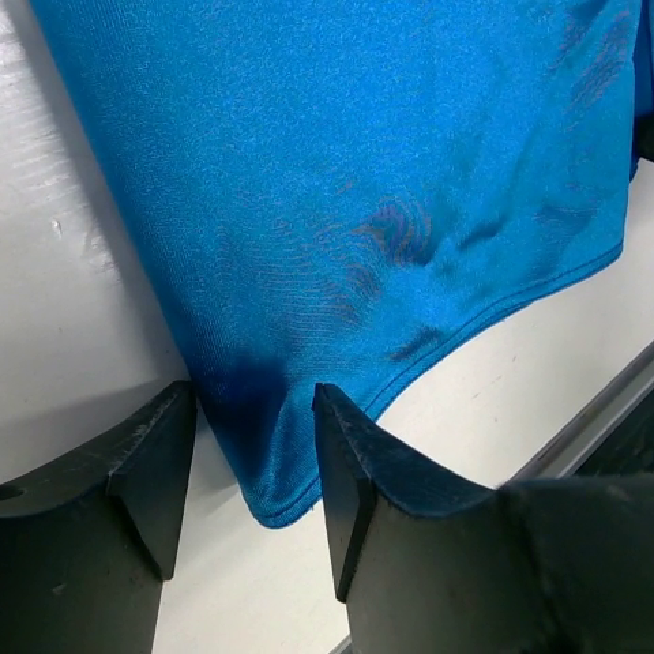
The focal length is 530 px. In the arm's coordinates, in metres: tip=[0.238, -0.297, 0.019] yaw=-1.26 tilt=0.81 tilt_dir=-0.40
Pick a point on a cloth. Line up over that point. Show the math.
Cloth: pixel (349, 180)
Spot straight below the gripper: (242, 386)
Offset right in the image ≈ 0.040 m
Offset up in the image ≈ 0.056 m
Image right, in the arm's axes = (cos(yaw), sin(yaw)) = (cos(-1.26), sin(-1.26)) = (0.306, -0.952)
Image up, in the arm's axes = (-sin(yaw), cos(yaw)) = (0.952, 0.306)
Move = offset right × image right + offset up × image up = 0.040 × (0.306, -0.952) + 0.056 × (0.952, 0.306) = (0.066, -0.021) m
New position = tip + move = (0.238, -0.297) + (0.066, -0.021) = (0.304, -0.318) m
Length of the move = √(0.066² + (-0.021)²) = 0.069 m
Lined up before the move (within 0.02 m)? 0.069 ≥ 0.02, so no
